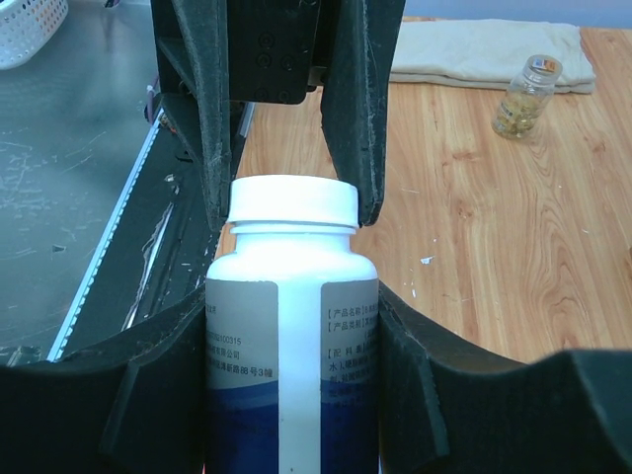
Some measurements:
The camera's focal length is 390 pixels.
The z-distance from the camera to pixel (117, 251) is 409 mm.
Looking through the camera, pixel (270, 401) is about 88 mm away.
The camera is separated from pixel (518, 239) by 425 mm.
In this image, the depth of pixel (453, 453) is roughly 60 mm.
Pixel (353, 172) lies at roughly 121 mm from the camera.
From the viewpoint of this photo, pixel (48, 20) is 583 mm away.
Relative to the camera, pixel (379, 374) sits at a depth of 110 mm.
